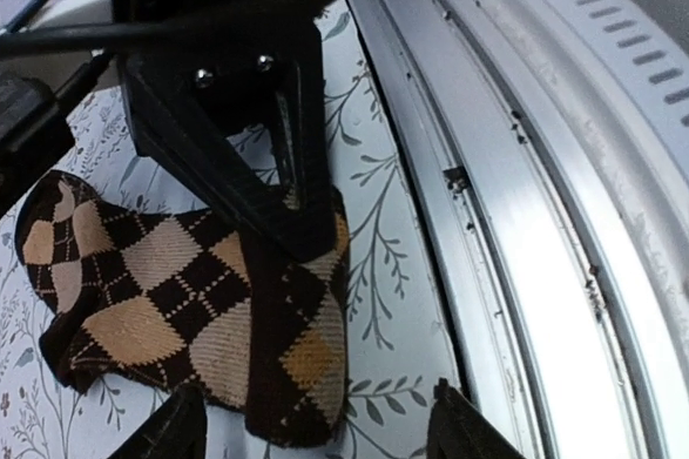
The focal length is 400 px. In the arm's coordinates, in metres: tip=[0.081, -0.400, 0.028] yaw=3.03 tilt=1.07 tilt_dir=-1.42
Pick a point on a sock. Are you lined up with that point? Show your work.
Sock: at (168, 302)
Spot straight below the gripper: (316, 408)
Offset right in the image ≈ -0.069 m
Offset up in the image ≈ 0.042 m
Image right, in the arm's axes = (cos(yaw), sin(yaw)) = (cos(3.03), sin(3.03)) = (-0.994, 0.111)
Image up, in the arm's axes = (-sin(yaw), cos(yaw)) = (-0.111, -0.994)
Move = offset right × image right + offset up × image up = -0.069 × (-0.994, 0.111) + 0.042 × (-0.111, -0.994) = (0.064, -0.049) m
Target = tip + move = (0.081, -0.400) + (0.064, -0.049) = (0.145, -0.449) m
Length of the move = √(0.064² + (-0.049)²) = 0.081 m
Lined up (within 0.02 m)? 0.081 ≥ 0.02, so no
